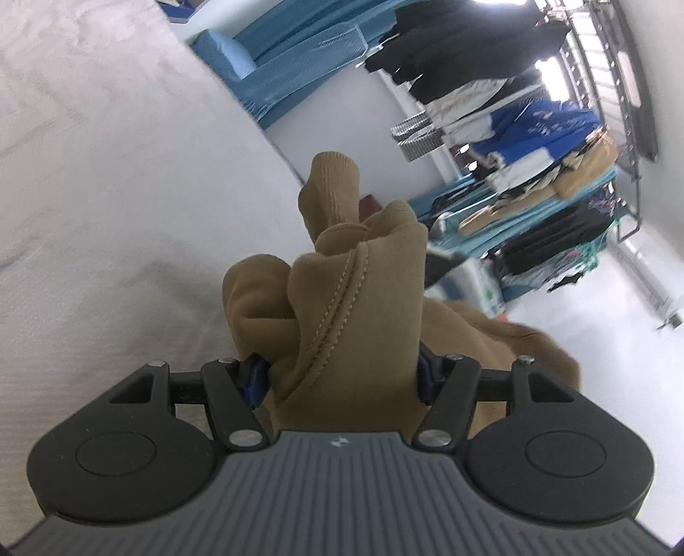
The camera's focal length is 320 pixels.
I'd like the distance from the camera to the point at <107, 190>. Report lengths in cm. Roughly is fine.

23 cm

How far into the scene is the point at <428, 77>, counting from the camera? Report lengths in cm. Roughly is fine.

105 cm

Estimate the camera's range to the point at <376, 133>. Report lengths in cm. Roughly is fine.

204 cm

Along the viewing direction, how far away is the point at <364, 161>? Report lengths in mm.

2180 mm

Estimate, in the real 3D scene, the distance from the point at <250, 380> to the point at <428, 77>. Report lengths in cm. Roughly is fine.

128 cm

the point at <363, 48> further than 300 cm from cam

no

